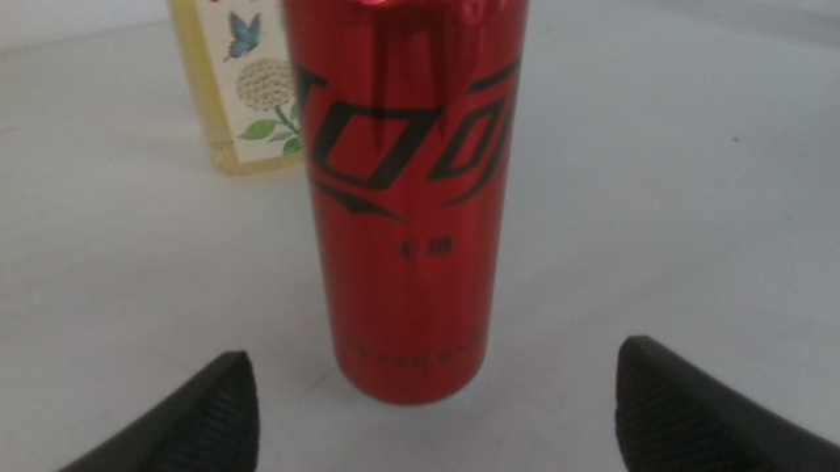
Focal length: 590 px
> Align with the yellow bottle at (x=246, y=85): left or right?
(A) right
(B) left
B
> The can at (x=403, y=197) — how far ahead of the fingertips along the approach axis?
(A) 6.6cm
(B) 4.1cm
B
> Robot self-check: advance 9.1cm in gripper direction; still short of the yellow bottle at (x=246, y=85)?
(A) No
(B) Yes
B
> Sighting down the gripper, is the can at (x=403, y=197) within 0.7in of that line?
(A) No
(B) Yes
A
